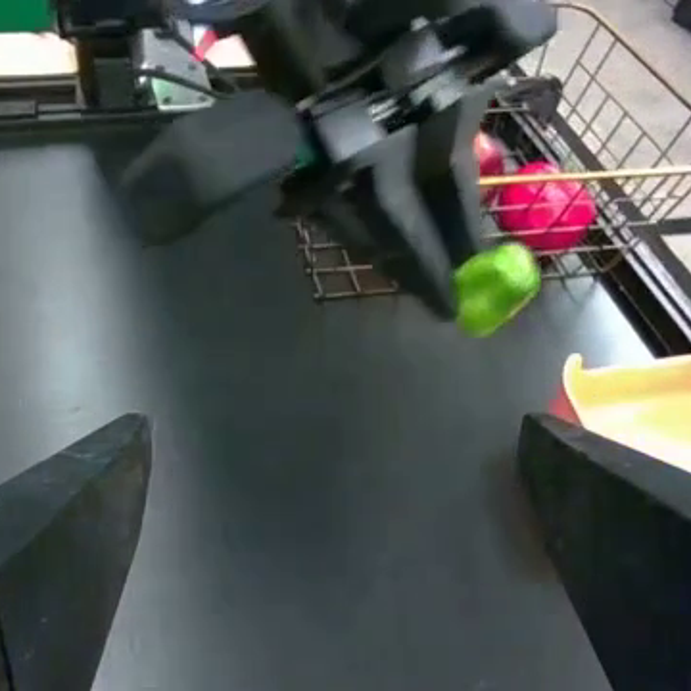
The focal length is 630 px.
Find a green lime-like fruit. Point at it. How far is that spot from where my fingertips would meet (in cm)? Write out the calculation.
Where the fingertips would meet: at (353, 447), depth ≈ 10.9 cm
Green lime-like fruit: at (498, 281), depth ≈ 22.0 cm
Forward = object depth − fingertip depth = 22.0 − 10.9 = 11.1 cm
Right of the fingertips ≈ 6.2 cm
Down from the fingertips ≈ -4.0 cm
Distance = √(forward² + right² + down²) = √(11.1² + 6.2² + (-4.0)²) = 13.3 cm
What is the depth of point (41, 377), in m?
0.38
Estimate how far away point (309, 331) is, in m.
0.42
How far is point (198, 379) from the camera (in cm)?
38.9
